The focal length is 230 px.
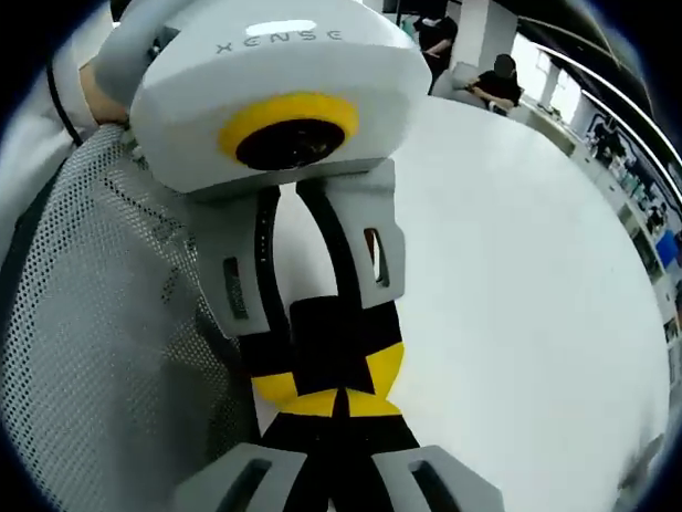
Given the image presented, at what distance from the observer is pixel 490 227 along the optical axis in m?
0.23

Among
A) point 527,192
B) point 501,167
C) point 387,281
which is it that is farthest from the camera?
point 501,167

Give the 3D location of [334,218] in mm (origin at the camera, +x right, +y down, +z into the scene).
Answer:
(-3, -17, 104)

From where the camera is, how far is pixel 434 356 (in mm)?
150

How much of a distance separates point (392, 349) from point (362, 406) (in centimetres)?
4.0

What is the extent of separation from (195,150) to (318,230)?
6.93 inches

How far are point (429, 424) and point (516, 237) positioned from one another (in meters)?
0.23

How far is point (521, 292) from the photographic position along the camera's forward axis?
18.3 cm

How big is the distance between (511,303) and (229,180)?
0.24 meters

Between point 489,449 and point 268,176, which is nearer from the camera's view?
point 268,176

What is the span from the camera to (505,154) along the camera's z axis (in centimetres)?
37.5

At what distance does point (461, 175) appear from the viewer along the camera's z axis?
11.45 inches

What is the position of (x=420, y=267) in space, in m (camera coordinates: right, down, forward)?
(0.069, 0.009, 0.195)

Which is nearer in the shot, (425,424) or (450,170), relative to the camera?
(425,424)

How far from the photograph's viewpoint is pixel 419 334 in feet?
0.53

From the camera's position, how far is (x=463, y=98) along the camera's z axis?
1.38m

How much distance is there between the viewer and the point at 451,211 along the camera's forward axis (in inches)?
9.48
